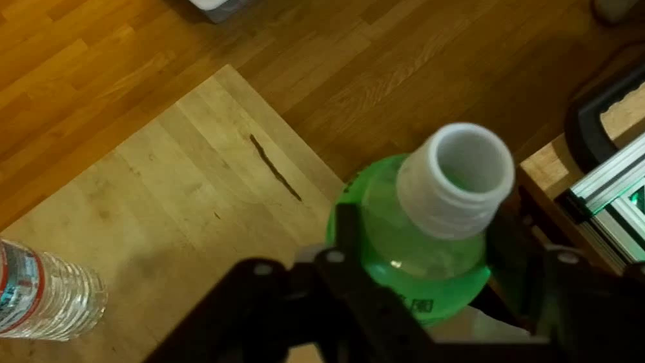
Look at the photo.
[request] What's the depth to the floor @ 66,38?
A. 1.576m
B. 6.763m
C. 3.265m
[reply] A
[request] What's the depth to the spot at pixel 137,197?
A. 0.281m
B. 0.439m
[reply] B
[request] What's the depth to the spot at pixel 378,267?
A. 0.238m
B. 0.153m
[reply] B
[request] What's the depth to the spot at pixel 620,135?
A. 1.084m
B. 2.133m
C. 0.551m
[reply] C
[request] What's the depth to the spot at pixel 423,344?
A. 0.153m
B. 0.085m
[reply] B
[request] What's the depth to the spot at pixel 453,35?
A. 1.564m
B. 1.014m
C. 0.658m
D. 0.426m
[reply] A
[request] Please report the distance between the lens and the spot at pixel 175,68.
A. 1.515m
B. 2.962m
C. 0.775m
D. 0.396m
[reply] A
